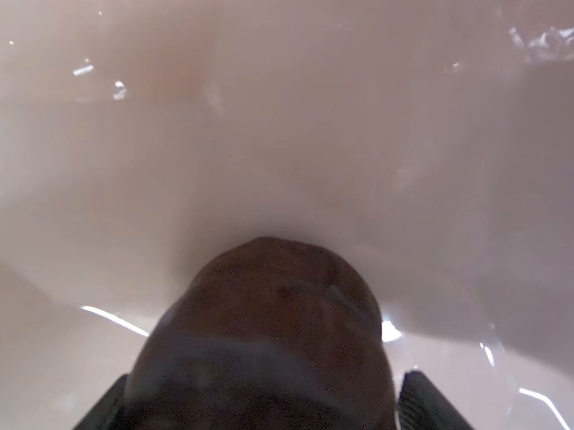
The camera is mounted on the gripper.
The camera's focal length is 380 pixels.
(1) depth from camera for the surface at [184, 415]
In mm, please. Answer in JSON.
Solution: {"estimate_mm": 77}
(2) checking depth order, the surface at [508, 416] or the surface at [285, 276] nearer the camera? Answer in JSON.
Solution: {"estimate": "surface at [285, 276]"}
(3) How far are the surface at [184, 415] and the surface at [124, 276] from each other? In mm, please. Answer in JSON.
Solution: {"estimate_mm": 41}
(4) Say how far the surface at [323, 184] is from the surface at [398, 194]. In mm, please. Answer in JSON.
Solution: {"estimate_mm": 17}
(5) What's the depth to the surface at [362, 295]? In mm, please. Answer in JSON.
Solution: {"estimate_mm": 100}
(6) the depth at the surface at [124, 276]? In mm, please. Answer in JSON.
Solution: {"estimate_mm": 102}
